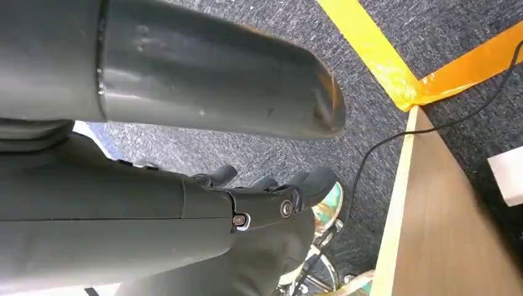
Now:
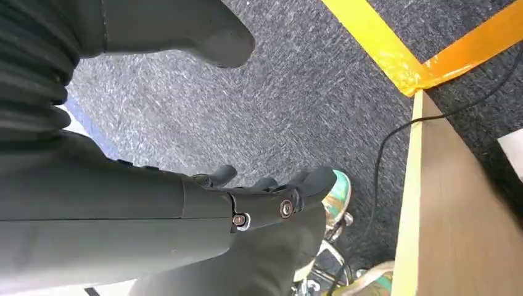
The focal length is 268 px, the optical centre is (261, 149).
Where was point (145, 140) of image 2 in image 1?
[143, 135]
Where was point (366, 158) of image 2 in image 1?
[359, 168]
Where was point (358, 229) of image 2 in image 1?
[348, 235]
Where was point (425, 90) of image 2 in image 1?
[420, 106]
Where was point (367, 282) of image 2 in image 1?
[353, 289]
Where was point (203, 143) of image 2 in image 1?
[200, 142]
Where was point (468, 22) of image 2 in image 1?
[466, 43]
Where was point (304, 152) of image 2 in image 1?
[299, 157]
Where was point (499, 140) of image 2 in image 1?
[489, 159]
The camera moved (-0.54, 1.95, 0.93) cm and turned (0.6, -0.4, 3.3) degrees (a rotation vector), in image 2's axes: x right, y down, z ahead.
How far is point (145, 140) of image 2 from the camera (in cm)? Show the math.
Match in image 1: (143, 135)
Lens distortion: small
With the camera's turn undone = (143, 135) rotated by (-0.6, 0.4, -3.3) degrees = (145, 145)
Parallax in y = 145 − 140 = 5 px, too small to triangulate
Depth by eye ≈ 116.0 cm
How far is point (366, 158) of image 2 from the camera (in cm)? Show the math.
Match in image 1: (359, 168)
Lens distortion: small
With the camera's turn undone = (359, 168) rotated by (-0.6, 0.4, -3.3) degrees = (362, 165)
Parallax in y = 165 − 158 = 7 px, too small to triangulate
Depth by eye ≈ 73.6 cm
